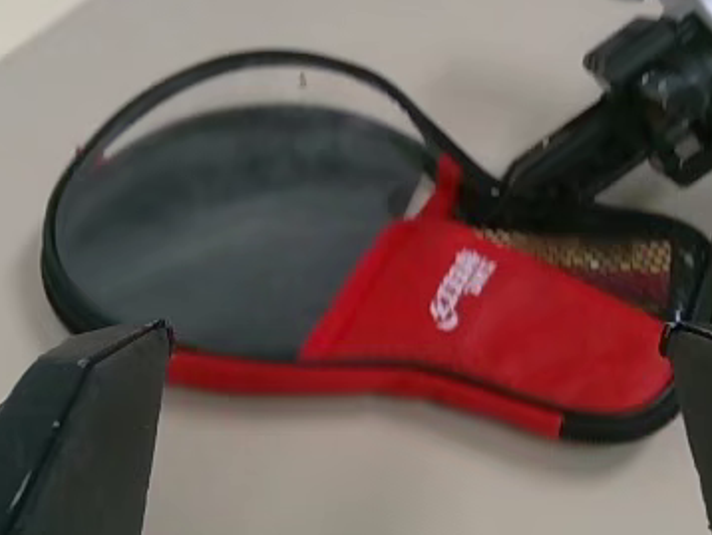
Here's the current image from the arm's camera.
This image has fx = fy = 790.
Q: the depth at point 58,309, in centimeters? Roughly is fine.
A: 31 centimeters
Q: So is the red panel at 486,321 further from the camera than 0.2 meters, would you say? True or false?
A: true
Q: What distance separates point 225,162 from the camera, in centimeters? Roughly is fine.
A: 38 centimeters
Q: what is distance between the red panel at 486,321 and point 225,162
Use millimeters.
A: 165 millimeters
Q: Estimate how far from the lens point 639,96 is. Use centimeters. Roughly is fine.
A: 28 centimeters
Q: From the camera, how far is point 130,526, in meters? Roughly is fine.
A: 0.08 meters
